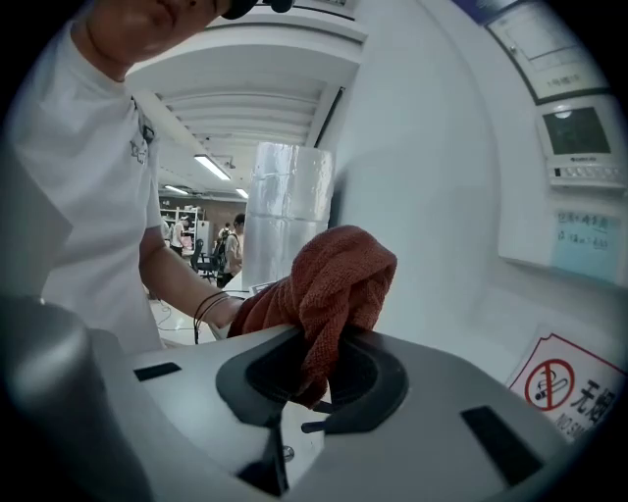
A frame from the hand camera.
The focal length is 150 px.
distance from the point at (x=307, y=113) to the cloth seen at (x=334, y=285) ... 78 inches
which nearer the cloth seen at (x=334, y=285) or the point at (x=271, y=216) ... the cloth seen at (x=334, y=285)
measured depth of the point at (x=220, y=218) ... 167 inches
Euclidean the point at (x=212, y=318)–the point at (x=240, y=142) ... 107 inches
